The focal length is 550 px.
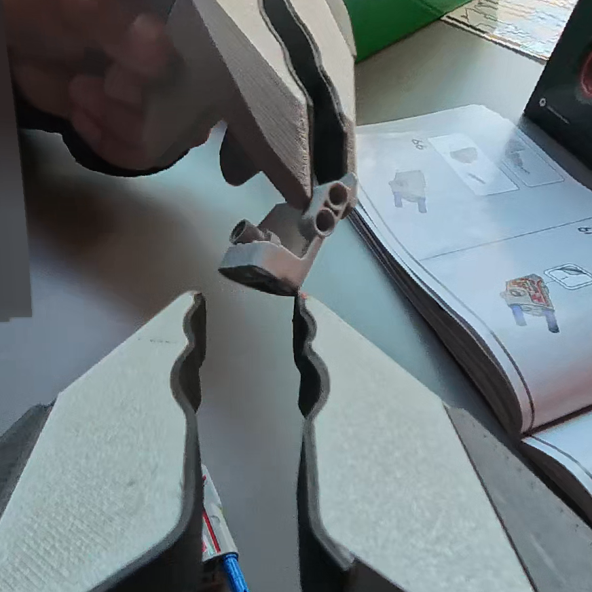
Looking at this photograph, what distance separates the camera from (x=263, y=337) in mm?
229

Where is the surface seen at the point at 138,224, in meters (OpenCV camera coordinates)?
(-0.078, -0.033, 0.264)

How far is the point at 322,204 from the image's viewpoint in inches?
5.64

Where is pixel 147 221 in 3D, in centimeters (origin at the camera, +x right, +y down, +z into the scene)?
(-7.4, -3.5, 26.6)

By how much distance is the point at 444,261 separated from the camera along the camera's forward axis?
256 mm

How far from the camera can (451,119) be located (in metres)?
0.348

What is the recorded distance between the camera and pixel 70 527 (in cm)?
6.8

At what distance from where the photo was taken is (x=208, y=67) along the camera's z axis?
5.97 inches

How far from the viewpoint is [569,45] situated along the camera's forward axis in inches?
12.79

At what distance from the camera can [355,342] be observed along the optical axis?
11.4cm

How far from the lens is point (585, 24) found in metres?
0.314

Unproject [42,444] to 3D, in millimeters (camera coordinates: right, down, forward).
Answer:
(-40, 24, 81)
